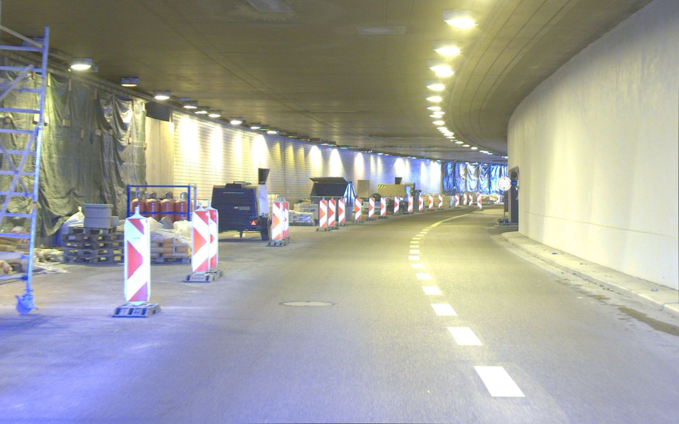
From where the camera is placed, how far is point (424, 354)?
1139cm

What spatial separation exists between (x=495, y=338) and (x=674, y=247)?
6.27 m

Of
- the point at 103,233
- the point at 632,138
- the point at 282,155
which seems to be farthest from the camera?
the point at 282,155

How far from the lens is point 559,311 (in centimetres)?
1556

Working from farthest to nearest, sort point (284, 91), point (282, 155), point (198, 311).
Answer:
point (282, 155) → point (284, 91) → point (198, 311)

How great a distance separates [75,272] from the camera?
21634 mm

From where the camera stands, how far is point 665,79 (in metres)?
18.5

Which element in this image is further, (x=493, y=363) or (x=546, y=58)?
(x=546, y=58)

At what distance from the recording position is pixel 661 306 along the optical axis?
16.0 metres

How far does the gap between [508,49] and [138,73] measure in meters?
10.5

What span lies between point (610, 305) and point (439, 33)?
767 centimetres

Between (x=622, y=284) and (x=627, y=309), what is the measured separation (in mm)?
2751

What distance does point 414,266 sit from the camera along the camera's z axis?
79.0 ft

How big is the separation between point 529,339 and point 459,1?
24.1 feet

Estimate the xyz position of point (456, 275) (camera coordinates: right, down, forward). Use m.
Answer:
(2.13, 1.20, 21.73)

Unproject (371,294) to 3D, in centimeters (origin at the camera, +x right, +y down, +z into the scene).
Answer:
(50, 126, 1778)

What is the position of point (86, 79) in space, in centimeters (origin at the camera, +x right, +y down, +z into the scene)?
(-614, -313, 2970)

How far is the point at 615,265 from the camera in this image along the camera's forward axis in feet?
73.5

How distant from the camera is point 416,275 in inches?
854

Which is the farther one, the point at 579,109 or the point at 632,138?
the point at 579,109

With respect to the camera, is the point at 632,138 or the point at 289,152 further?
the point at 289,152

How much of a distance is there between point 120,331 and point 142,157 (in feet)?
75.1

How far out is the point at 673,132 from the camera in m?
17.9
